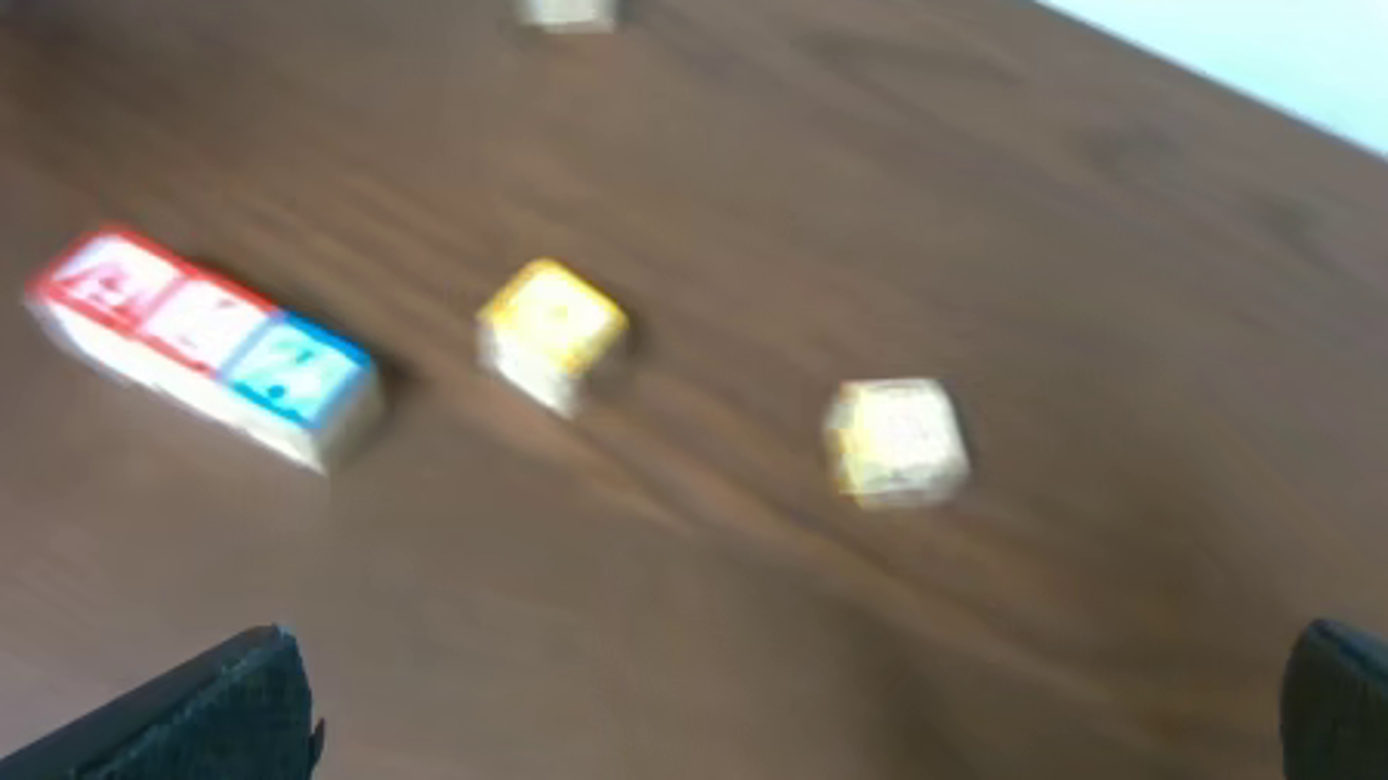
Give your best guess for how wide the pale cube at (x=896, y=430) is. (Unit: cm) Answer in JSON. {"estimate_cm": 4.5}
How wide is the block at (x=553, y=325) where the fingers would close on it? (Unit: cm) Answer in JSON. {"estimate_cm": 4.0}
